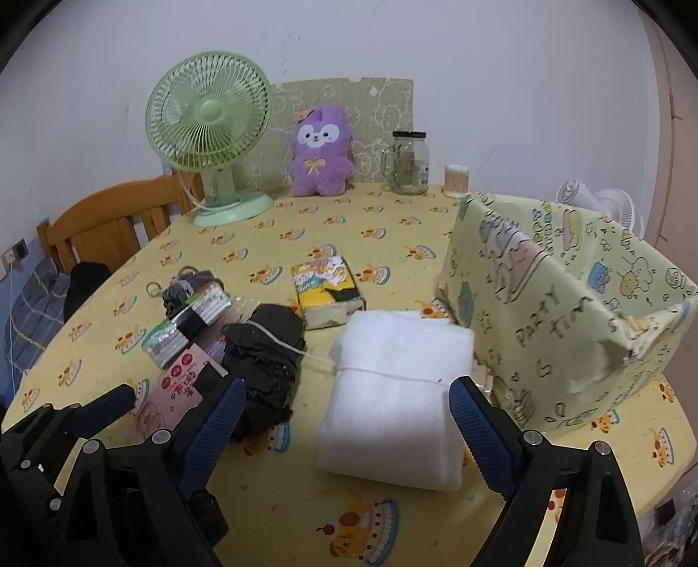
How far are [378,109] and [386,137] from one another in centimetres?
7.6

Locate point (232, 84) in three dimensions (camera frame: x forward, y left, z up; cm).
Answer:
(33.5, 18.5, 32.6)

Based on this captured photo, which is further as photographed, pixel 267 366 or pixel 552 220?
pixel 552 220

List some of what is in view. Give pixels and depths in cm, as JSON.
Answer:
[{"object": "patterned paper box", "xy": [569, 318], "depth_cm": 8.6}, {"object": "desk", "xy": [439, 534], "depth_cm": 8.5}]

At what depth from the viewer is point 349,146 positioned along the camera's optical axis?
567mm

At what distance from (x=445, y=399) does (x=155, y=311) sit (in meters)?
0.29

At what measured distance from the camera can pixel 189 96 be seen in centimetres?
31.1

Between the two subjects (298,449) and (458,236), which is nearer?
(298,449)

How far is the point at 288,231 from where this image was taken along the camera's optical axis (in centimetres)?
40.8

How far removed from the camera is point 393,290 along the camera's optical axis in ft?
0.86

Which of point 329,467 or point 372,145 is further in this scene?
point 372,145

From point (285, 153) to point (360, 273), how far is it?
49.5cm

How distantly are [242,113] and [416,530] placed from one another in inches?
20.85

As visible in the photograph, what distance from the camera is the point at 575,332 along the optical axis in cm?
8.2

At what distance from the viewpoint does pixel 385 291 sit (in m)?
0.26

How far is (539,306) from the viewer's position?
0.348ft

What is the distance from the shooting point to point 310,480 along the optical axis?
4.57 inches

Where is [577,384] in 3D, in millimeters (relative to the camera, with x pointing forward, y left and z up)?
(79, -94, -39)
